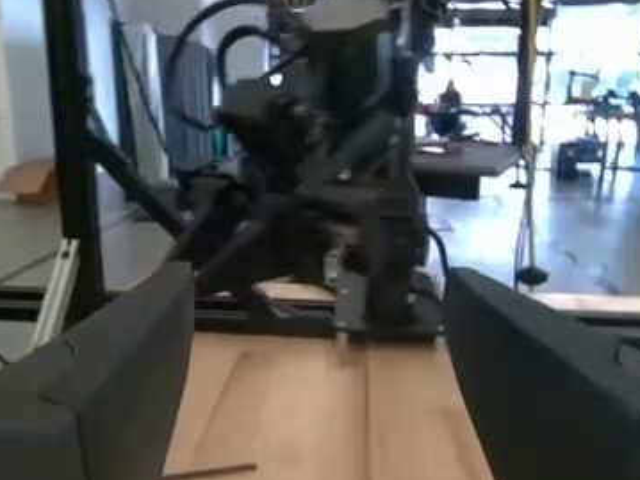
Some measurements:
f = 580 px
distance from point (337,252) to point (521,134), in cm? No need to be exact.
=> ~110 cm
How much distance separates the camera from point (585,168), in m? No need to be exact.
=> ~5.16 m
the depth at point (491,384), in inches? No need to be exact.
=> ~4 in
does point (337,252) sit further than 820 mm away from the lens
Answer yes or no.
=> no
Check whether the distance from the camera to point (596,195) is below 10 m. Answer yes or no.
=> yes
